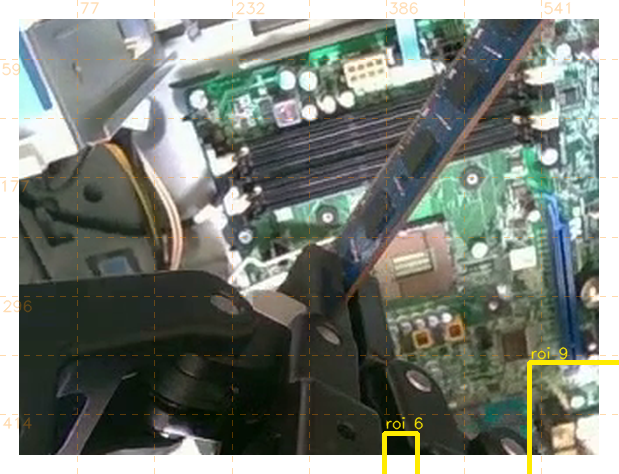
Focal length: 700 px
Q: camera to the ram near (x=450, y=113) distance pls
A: 0.146 meters
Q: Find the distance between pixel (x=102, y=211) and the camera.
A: 0.369 meters
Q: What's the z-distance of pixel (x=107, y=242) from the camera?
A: 0.376 meters
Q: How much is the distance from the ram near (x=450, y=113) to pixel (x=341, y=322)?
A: 0.049 meters
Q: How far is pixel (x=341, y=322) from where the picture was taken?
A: 0.135 meters
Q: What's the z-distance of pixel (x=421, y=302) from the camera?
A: 0.381 meters
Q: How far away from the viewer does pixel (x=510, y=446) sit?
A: 0.111 meters
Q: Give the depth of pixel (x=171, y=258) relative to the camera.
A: 0.359 meters
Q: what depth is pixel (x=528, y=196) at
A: 0.358 meters
